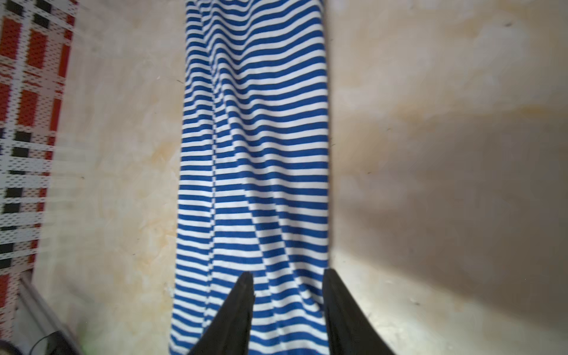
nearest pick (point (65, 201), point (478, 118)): Point (478, 118).
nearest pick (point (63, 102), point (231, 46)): Point (231, 46).
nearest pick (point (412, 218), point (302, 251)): Point (412, 218).
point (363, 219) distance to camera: 0.139 meters.
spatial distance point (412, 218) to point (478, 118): 0.066 meters.
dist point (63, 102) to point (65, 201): 0.197 meters.
